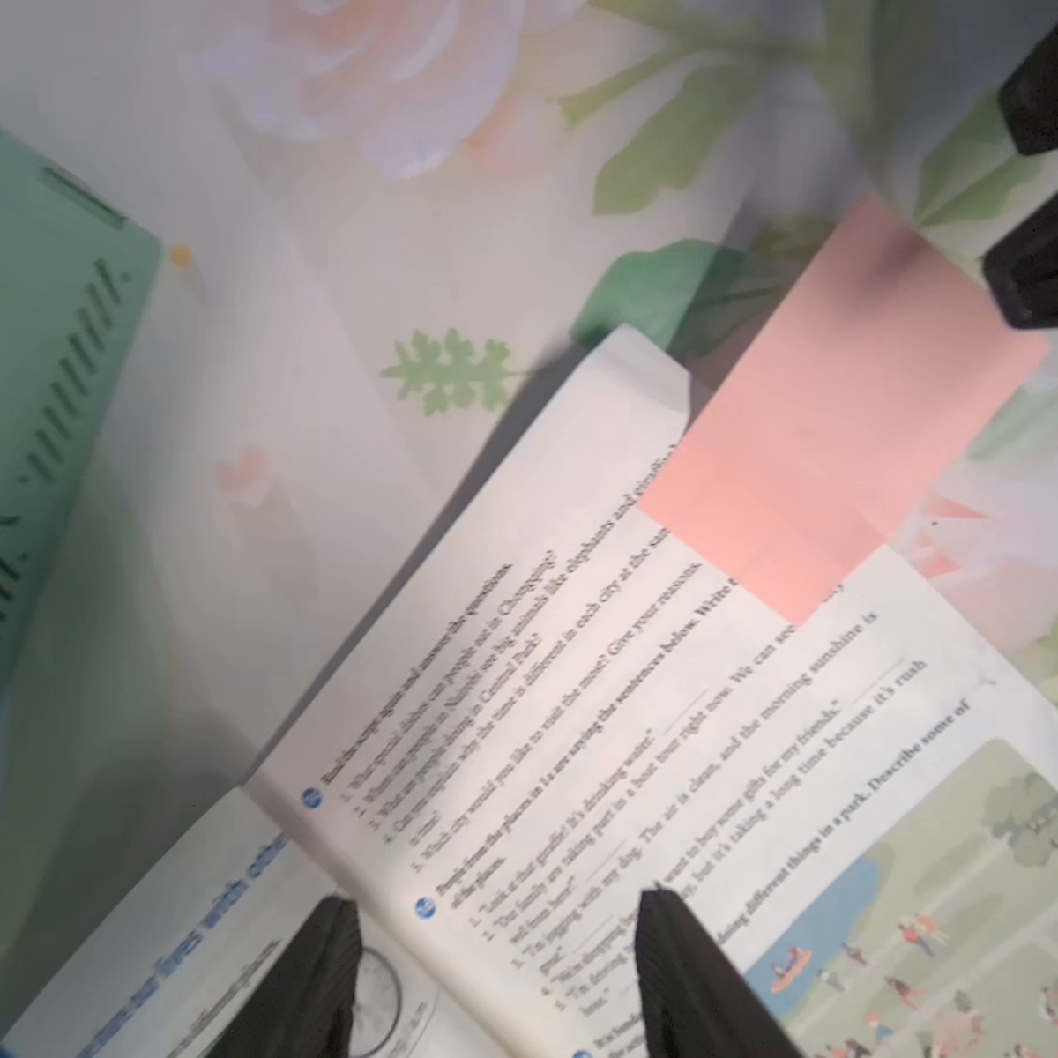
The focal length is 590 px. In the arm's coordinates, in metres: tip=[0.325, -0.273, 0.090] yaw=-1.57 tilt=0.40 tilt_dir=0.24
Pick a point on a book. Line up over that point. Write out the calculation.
Book: pixel (578, 733)
Where the gripper would land: (533, 713)
Offset right in the image ~ 0.013 m
Offset up in the image ~ -0.004 m
Image right, in the arm's axes = (cos(yaw), sin(yaw)) = (cos(-1.57), sin(-1.57)) = (0.001, -1.000)
Image up, in the arm's axes = (-sin(yaw), cos(yaw)) = (1.000, 0.001)
Move = offset right * image right + offset up * image up = 0.013 * (0.001, -1.000) + (-0.004) * (1.000, 0.001) = (-0.004, -0.013) m
Goal = tip + move = (0.325, -0.273) + (-0.004, -0.013) = (0.321, -0.286) m
Length of the move = sqrt((-0.004)**2 + (-0.013)**2) = 0.014 m
Already lined up (within 0.02 m)? 0.014 < 0.02, so yes
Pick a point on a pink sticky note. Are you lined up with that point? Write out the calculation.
Pink sticky note: pixel (860, 460)
Where the gripper would land: (533, 713)
Offset right in the image ~ 0.082 m
Offset up in the image ~ 0.064 m
Image right, in the arm's axes = (cos(yaw), sin(yaw)) = (cos(-1.57), sin(-1.57)) = (0.001, -1.000)
Image up, in the arm's axes = (-sin(yaw), cos(yaw)) = (1.000, 0.001)
Move = offset right * image right + offset up * image up = 0.082 * (0.001, -1.000) + 0.064 * (1.000, 0.001) = (0.064, -0.082) m
Goal = tip + move = (0.325, -0.273) + (0.064, -0.082) = (0.389, -0.355) m
Length of the move = sqrt(0.064**2 + (-0.082)**2) = 0.104 m
Lined up (within 0.02 m)? 0.104 >= 0.02, so no
